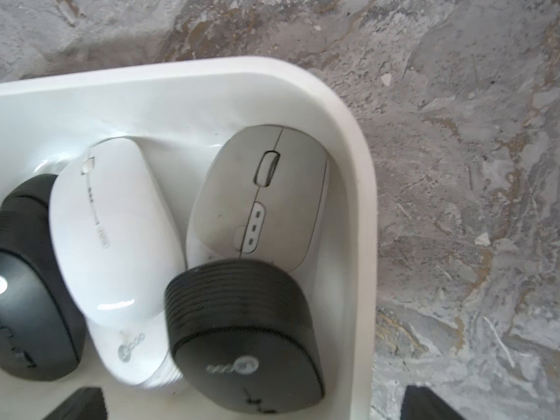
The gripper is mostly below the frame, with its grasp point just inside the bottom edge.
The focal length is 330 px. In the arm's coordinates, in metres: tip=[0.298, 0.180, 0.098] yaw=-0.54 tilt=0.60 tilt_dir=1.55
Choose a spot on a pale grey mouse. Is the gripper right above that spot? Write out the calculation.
Pale grey mouse: pixel (263, 192)
Going straight down, the gripper lands at: (283, 364)
Error right in the picture ≈ -0.015 m
Error up in the picture ≈ 0.064 m
Picture right, in the arm's axes = (cos(yaw), sin(yaw)) = (cos(-0.54), sin(-0.54)) = (0.858, -0.514)
Picture up, in the arm's axes = (-sin(yaw), cos(yaw)) = (0.514, 0.858)
Move = error right · picture right + error up · picture up = -0.015 · (0.858, -0.514) + 0.064 · (0.514, 0.858) = (0.020, 0.063) m
Target = tip + move = (0.298, 0.180) + (0.020, 0.063) = (0.318, 0.243) m
Distance to move = √(0.020² + 0.063²) = 0.066 m
Lined up (within 0.02 m)? 0.066 ≥ 0.02, so no
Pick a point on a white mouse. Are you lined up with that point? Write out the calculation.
White mouse: pixel (115, 242)
Going straight down, the gripper lands at: (283, 364)
Error right in the picture ≈ -0.084 m
Error up in the picture ≈ 0.042 m
Picture right, in the arm's axes = (cos(yaw), sin(yaw)) = (cos(-0.54), sin(-0.54)) = (0.858, -0.514)
Picture up, in the arm's axes = (-sin(yaw), cos(yaw)) = (0.514, 0.858)
Move = error right · picture right + error up · picture up = -0.084 · (0.858, -0.514) + 0.042 · (0.514, 0.858) = (-0.050, 0.079) m
Target = tip + move = (0.298, 0.180) + (-0.050, 0.079) = (0.248, 0.259) m
Distance to move = √((-0.050)² + 0.079²) = 0.093 m
Lined up (within 0.02 m)? 0.093 ≥ 0.02, so no
